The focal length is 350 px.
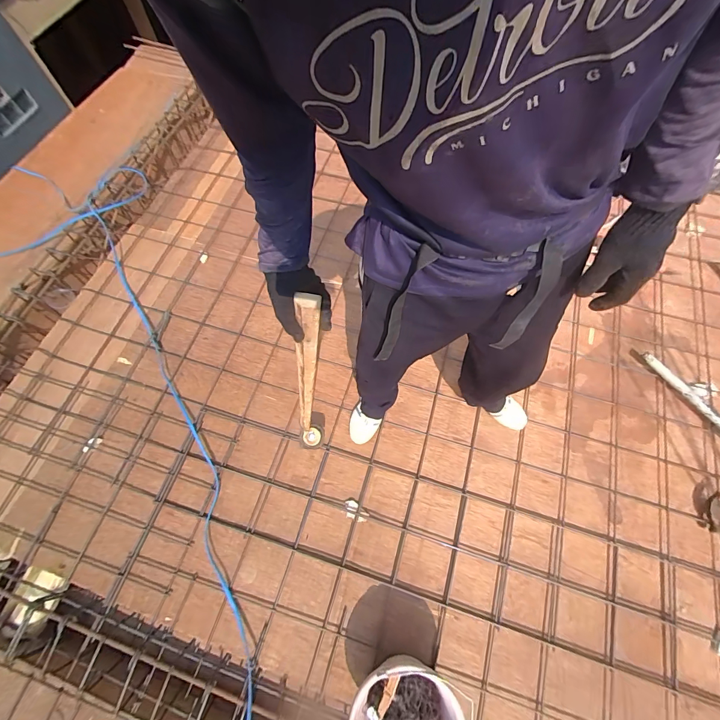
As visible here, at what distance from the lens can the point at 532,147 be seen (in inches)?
9.67

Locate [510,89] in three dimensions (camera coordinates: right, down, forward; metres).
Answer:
(0.086, -0.155, 0.201)

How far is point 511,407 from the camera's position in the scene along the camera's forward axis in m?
1.149

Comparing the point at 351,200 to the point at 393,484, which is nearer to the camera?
the point at 393,484

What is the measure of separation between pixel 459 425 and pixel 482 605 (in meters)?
0.523

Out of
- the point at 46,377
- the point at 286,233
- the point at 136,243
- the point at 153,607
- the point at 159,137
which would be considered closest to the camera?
the point at 286,233

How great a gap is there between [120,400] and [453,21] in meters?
1.477

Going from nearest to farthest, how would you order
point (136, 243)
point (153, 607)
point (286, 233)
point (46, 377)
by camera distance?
1. point (286, 233)
2. point (153, 607)
3. point (46, 377)
4. point (136, 243)

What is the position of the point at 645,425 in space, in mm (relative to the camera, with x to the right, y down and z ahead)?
(1015, 234, 1250)

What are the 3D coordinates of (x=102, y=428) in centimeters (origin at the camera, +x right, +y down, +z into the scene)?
(-91.2, 24.4, 124.6)

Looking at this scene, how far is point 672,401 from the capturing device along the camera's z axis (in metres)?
1.282

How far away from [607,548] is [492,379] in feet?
2.479

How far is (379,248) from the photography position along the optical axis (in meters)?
0.441

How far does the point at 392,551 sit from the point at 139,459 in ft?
2.894

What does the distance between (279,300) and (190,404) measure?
844mm

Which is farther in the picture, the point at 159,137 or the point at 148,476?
the point at 159,137

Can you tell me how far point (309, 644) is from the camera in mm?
995

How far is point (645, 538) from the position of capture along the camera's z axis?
3.614 feet

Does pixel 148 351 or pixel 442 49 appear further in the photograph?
pixel 148 351

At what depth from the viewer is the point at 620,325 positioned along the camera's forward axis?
138.9cm

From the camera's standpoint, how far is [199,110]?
6.963 ft

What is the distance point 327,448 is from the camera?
1.187 m

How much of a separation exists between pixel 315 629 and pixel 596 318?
1474 millimetres
